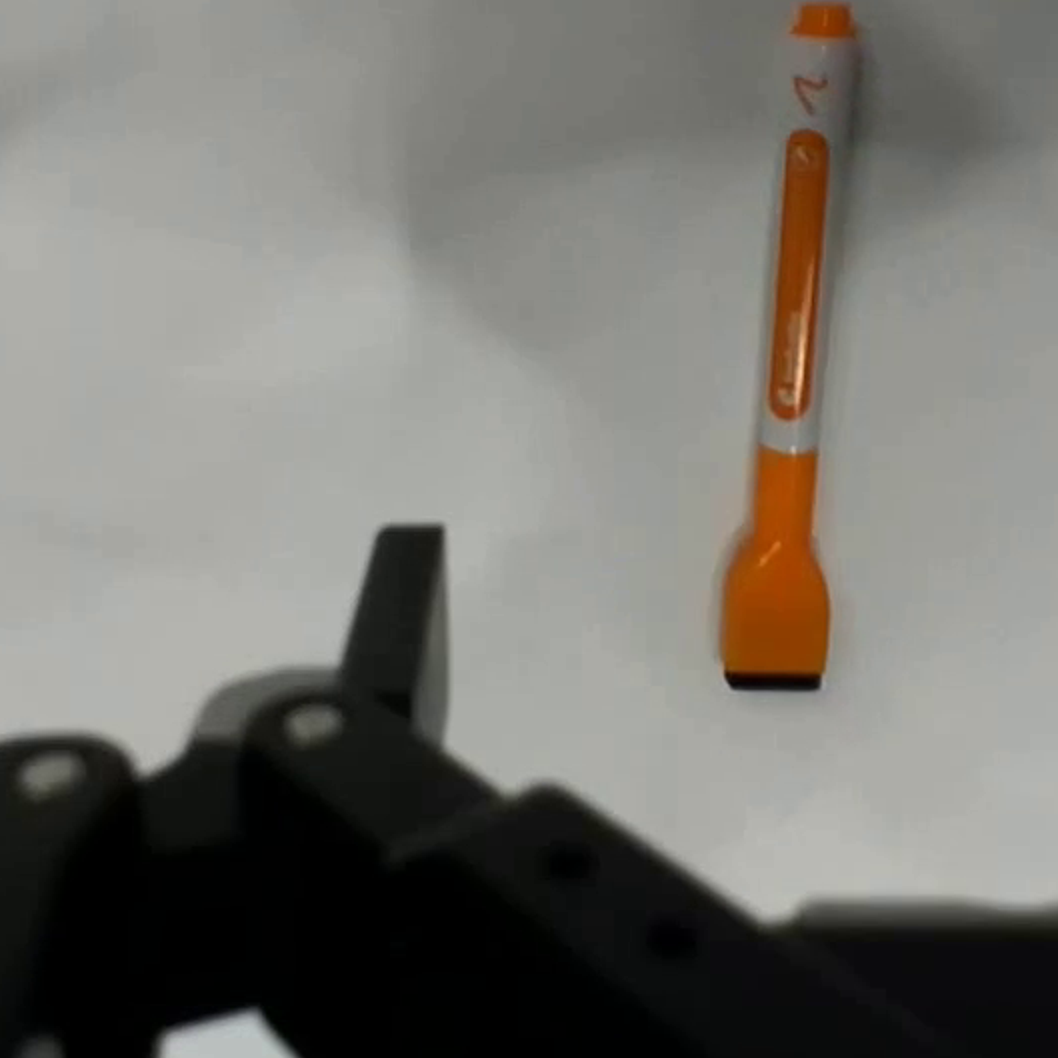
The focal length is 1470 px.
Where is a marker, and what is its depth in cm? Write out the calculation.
Location: (777, 611)
Edges: (772, 686), (805, 5)
Apparent size = √((805 - 772)² + (686 - 5)²) = 682 px
Actual size ≈ 12.5 cm
Depth = focal length × actual size / apparent size = 1470 × 12.5 / 682 = 26.9 cm
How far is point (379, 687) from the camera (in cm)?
12.5
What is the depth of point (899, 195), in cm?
25.7
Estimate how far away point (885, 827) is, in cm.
30.4
